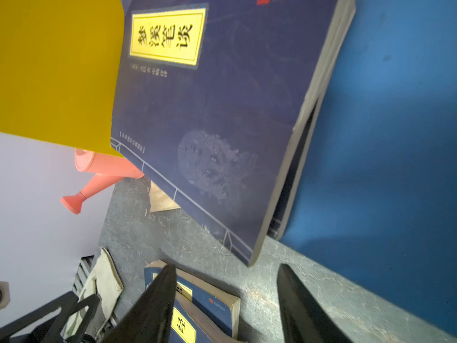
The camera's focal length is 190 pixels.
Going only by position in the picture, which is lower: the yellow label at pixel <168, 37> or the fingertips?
the fingertips
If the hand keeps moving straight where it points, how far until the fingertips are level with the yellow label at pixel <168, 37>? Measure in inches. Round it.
4 in
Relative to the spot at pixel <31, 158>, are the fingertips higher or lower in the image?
lower
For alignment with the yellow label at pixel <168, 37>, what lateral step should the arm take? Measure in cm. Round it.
left: 4 cm
